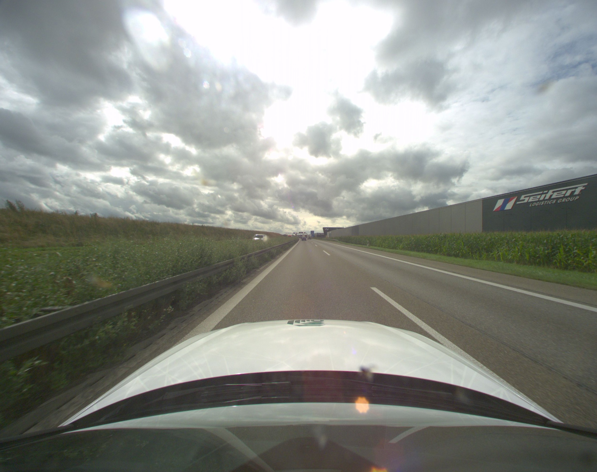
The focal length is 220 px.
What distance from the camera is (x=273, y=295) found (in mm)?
5903

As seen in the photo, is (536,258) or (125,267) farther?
(536,258)

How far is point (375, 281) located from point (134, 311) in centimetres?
661

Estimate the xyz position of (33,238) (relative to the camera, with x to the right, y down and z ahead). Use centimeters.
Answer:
(-2420, 35, 2007)

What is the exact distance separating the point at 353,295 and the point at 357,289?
2.45ft

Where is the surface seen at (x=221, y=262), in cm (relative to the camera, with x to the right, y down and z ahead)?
(-259, 88, 717)

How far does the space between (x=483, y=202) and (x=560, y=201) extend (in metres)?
21.7

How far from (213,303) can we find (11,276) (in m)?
3.16

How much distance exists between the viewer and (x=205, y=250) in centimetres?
617

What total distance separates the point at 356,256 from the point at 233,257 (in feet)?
35.3

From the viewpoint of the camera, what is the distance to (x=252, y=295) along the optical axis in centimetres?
594

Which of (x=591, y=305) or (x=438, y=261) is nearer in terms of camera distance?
(x=591, y=305)

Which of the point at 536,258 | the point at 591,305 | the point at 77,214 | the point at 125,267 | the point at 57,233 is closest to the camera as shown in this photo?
the point at 125,267

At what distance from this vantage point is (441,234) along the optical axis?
80.0 ft

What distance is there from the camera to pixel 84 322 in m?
2.72

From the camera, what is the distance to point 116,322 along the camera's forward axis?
303 centimetres

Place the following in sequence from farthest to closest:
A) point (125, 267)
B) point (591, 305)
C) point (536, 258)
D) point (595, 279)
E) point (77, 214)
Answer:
1. point (77, 214)
2. point (536, 258)
3. point (595, 279)
4. point (591, 305)
5. point (125, 267)

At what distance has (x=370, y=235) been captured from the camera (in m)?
47.9

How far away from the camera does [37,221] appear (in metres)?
22.2

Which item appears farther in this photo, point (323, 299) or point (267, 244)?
point (267, 244)

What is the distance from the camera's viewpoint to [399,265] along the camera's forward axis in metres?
11.8

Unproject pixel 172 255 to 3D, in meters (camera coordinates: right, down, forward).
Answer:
(-2.90, 0.46, 4.97)

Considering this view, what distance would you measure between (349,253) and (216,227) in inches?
2370
